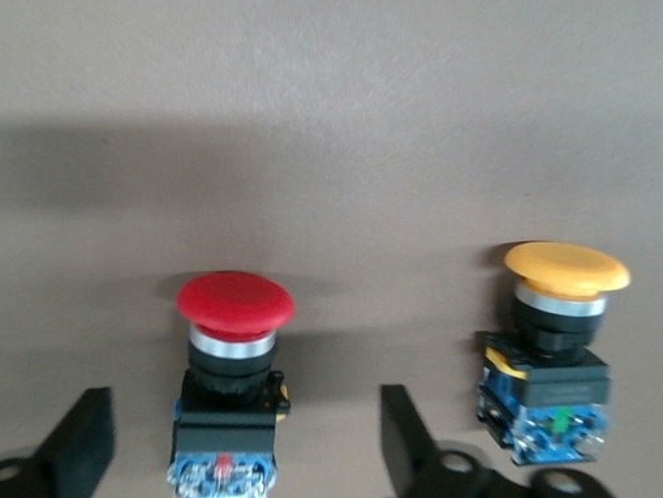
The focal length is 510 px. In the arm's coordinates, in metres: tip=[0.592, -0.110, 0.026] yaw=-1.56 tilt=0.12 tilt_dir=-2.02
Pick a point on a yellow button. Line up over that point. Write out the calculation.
Yellow button: at (569, 271)
Spot straight below the gripper: (245, 399)
Gap right in the image ≈ 0.107 m
Gap up in the image ≈ 0.040 m
Image right, in the arm's axes = (cos(yaw), sin(yaw)) = (cos(-1.56), sin(-1.56)) = (0.011, -1.000)
Image up, in the arm's axes = (-sin(yaw), cos(yaw)) = (1.000, 0.011)
Move = gap right × image right + gap up × image up = 0.107 × (0.011, -1.000) + 0.040 × (1.000, 0.011) = (0.041, -0.107) m
Target = tip + move = (0.592, -0.110) + (0.041, -0.107) = (0.633, -0.217) m
Distance to move = √(0.041² + (-0.107)²) = 0.115 m
Lined up before moving (within 0.02 m)? 0.115 ≥ 0.02, so no
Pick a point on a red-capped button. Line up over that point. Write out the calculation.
Red-capped button: at (233, 305)
Spot straight below the gripper: (245, 399)
Gap right in the image ≈ -0.004 m
Gap up in the image ≈ 0.033 m
Image right, in the arm's axes = (cos(yaw), sin(yaw)) = (cos(-1.56), sin(-1.56)) = (0.011, -1.000)
Image up, in the arm's axes = (-sin(yaw), cos(yaw)) = (1.000, 0.011)
Move = gap right × image right + gap up × image up = -0.004 × (0.011, -1.000) + 0.033 × (1.000, 0.011) = (0.033, 0.004) m
Target = tip + move = (0.592, -0.110) + (0.033, 0.004) = (0.625, -0.106) m
Distance to move = √(0.033² + 0.004²) = 0.033 m
Lined up before moving (within 0.02 m)? 0.033 ≥ 0.02, so no
